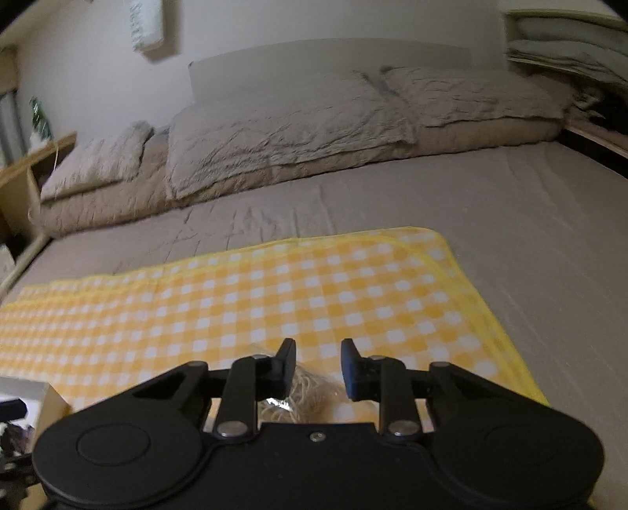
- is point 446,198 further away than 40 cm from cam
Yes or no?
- yes
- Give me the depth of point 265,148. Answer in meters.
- approximately 0.698 m
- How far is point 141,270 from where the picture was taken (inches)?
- approximately 19.0 in
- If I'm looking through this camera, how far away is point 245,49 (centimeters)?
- approximately 79.2 cm
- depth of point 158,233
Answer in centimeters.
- approximately 60.3 cm
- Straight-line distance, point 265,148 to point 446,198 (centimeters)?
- approximately 46.1 cm
